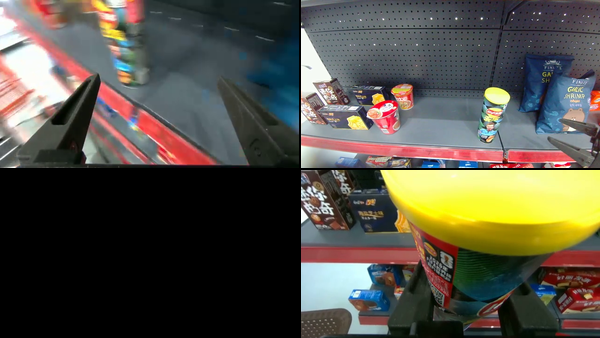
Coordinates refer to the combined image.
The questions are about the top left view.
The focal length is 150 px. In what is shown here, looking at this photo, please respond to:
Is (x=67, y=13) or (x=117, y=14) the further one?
(x=67, y=13)

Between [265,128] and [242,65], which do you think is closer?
[265,128]

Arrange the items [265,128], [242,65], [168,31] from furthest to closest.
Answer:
[168,31] > [242,65] > [265,128]

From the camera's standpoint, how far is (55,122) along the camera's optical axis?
0.079m

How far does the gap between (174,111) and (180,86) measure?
0.214 ft

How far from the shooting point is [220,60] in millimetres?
384

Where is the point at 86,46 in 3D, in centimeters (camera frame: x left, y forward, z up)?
(18.1, 44.0, 10.9)

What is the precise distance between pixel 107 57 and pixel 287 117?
374mm

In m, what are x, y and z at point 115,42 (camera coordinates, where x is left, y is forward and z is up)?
(0.056, 0.256, 0.069)

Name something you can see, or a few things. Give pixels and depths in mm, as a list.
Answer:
- can (126, 42): 249 mm

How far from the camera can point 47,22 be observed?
19.24 inches

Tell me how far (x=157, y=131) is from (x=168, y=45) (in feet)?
0.803

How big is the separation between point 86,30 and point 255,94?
19.72 inches

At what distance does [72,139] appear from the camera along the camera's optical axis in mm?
77

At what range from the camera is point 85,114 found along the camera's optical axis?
94 millimetres

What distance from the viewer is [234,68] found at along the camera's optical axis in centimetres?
36.4

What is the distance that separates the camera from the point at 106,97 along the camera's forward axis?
35.8 cm

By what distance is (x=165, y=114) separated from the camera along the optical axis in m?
0.291
